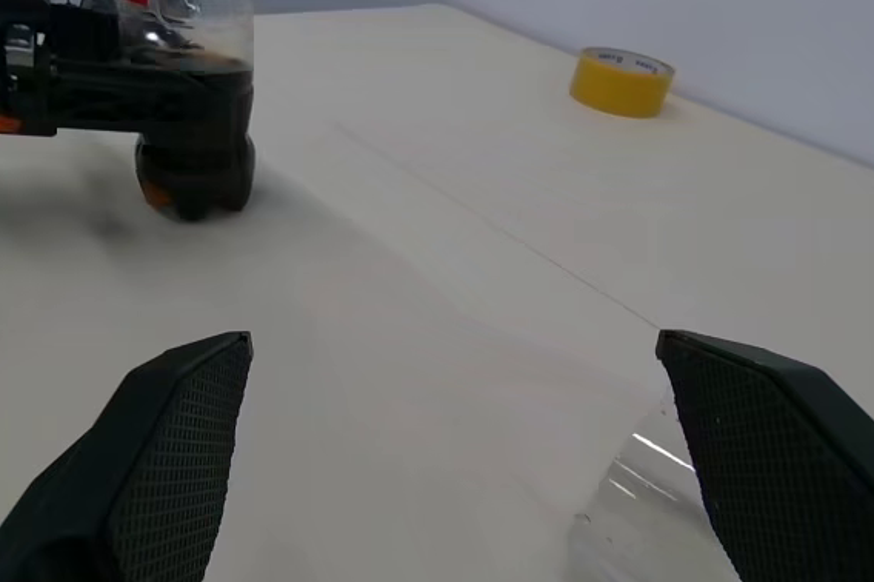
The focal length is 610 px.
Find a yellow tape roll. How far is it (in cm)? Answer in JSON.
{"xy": [622, 83], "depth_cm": 52.8}
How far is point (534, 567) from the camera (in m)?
0.19
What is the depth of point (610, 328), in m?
0.29
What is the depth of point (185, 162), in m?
0.29
